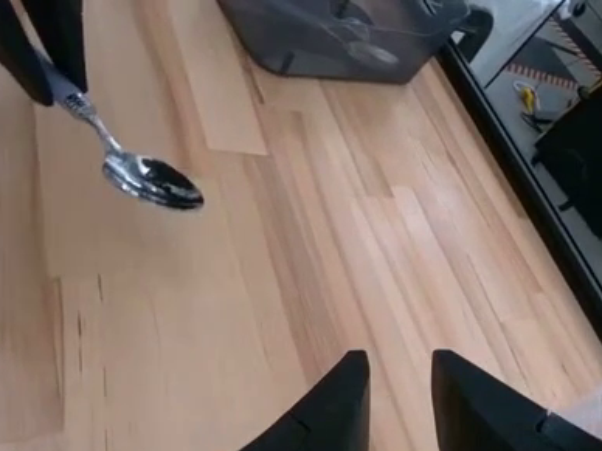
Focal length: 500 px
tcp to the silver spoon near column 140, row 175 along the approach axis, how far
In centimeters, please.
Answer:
Approx. 12.6 cm.
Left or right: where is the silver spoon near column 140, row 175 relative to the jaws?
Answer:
Left.
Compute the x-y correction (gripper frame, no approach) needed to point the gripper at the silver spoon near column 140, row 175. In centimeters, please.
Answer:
Left by 10.7 cm / up by 2.2 cm.
